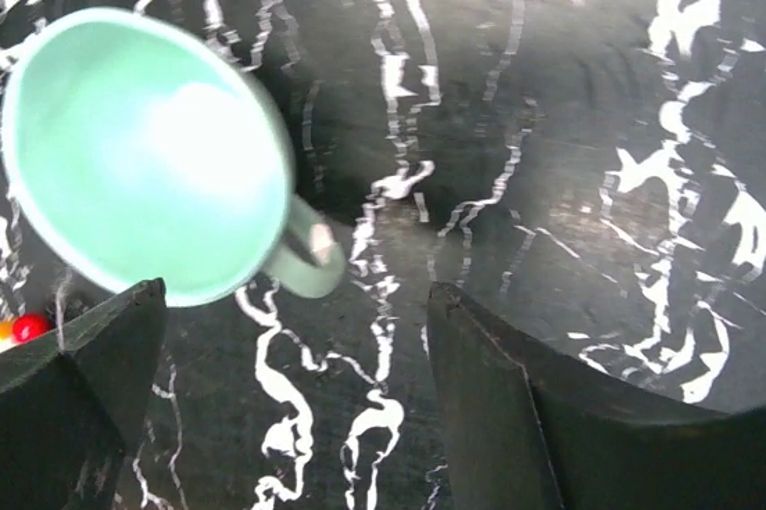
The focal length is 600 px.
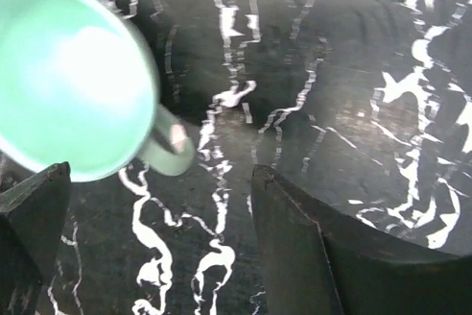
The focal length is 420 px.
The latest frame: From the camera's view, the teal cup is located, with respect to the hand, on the left.
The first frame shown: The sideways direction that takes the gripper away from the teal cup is right.
